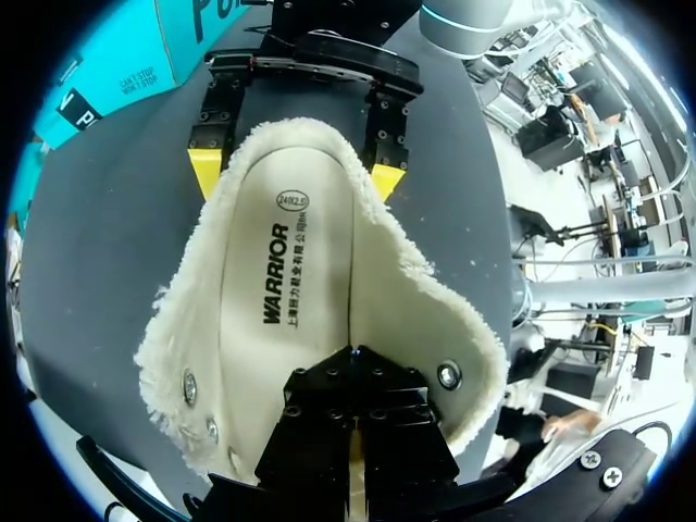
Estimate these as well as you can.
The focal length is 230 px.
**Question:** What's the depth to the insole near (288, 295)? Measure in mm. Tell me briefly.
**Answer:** The insole near (288, 295) has a depth from the camera of 109 mm.

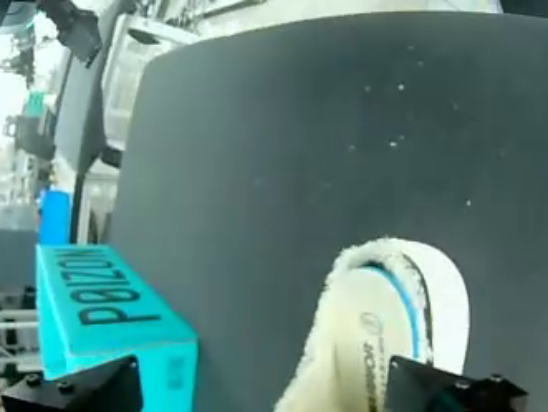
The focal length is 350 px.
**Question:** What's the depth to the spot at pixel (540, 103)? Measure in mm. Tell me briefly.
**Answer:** The spot at pixel (540, 103) has a depth from the camera of 150 mm.

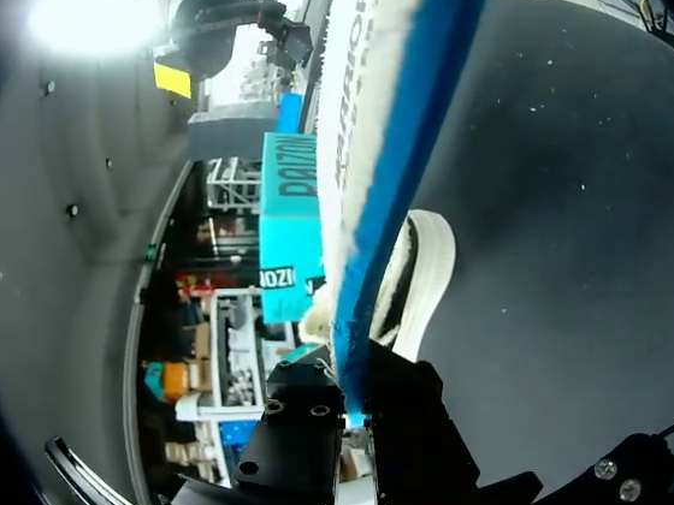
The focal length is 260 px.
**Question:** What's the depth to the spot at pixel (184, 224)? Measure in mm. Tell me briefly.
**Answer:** The spot at pixel (184, 224) has a depth from the camera of 3419 mm.

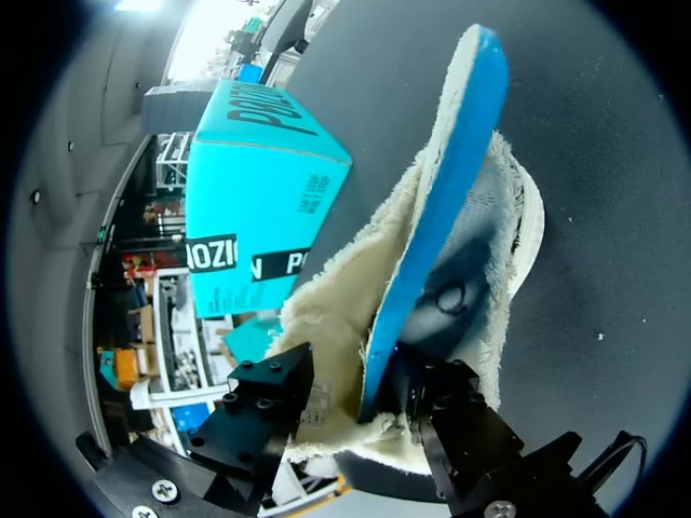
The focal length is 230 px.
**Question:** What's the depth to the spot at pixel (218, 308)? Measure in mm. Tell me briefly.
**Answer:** The spot at pixel (218, 308) has a depth from the camera of 301 mm.

